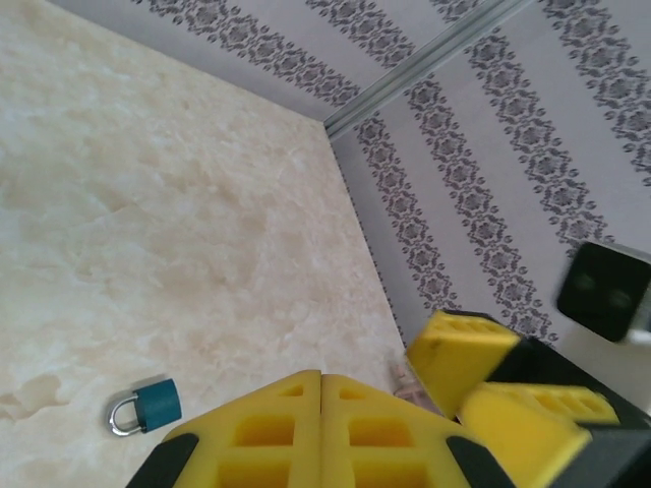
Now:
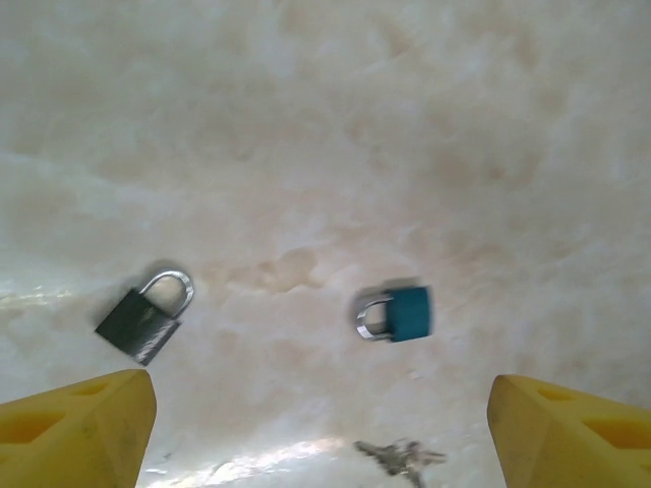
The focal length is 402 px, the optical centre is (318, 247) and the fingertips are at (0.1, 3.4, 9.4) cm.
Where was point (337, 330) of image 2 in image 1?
[90, 437]
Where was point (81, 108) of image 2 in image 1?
out of view
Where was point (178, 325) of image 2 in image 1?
out of view
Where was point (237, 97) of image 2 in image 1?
out of view
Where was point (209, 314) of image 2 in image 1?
out of view
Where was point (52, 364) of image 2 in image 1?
out of view
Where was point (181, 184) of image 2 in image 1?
out of view
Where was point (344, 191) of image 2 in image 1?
[81, 319]
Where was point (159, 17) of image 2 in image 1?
out of view
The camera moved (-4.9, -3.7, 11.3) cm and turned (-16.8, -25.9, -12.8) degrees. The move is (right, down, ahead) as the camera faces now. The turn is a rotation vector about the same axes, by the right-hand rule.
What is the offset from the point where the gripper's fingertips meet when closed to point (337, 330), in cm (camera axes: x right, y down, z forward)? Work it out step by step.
In image 1: (90, 437)
Lens distortion: small
Corrected for the turn = (90, 437) rotated by (16.8, 25.9, 12.8) degrees = (283, 266)
Parallax in y = 266 − 330 = -64 px
Pixels from centre = 266 − 247 = 19 px
Depth = (focal length × move down − pixels from centre × move ahead) ÷ parallax = (402 × (-3.7) − 19 × 11.3) ÷ (-64) = (-1487.4 − 214.7) ÷ (-64) = -1702.1 ÷ (-64) = 26.6 cm
Right of the camera = (x − centre x) × depth ÷ focal length = (337 − 318) × 26.6 ÷ 402 = 1.3 cm
Down from the camera = (y − centre y) × depth ÷ focal length = (330 − 247) × 26.6 ÷ 402 = 5.5 cm
From the fingertips = (right, down, depth) − fingertips = (1.3, 5.5, 26.6) − (0.1, 3.4, 9.4) = (1.2, 2.1, 17.2) cm
Is that point where the fingertips would close? no
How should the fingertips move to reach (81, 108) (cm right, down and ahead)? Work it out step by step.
In image 1: out of view, so can't triangulate
Depth ≈ 20.7 cm
Right of the camera ≈ -12.4 cm
Down from the camera ≈ -7.3 cm
From the fingertips = (right, down, depth) − fingertips = (-12.4, -7.3, 20.7) − (0.1, 3.4, 9.4) = (-12.5, -10.7, 11.3) cm
Is that point where the fingertips would close? no
